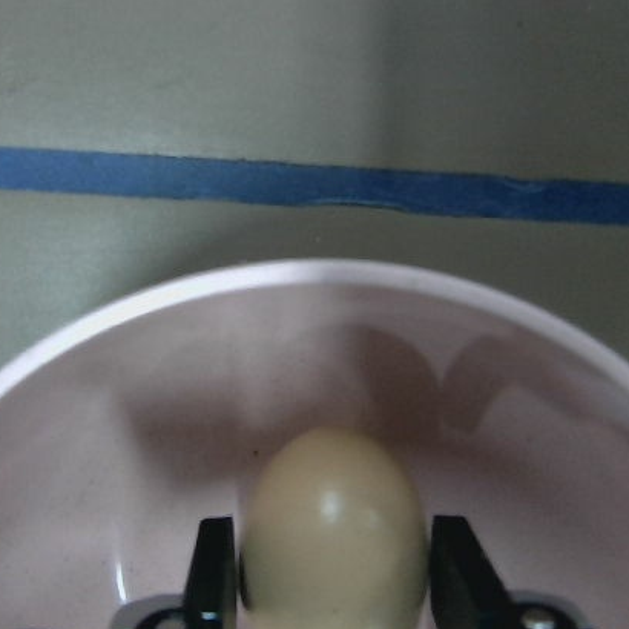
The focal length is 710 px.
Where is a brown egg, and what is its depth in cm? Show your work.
Pixel: (333, 549)
Endpoints: (241, 549), (427, 549)
Span in pixels = 427 − 241 = 186 px
Actual span ≈ 3.8 cm
Distance from the camera = focal length × actual span / span in pixels = 710 × 3.8 / 186 = 14.5 cm
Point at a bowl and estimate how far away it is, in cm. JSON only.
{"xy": [88, 425], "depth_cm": 15.3}
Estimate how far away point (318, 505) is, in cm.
14.0
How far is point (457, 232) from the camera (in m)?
0.17
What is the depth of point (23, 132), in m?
0.16
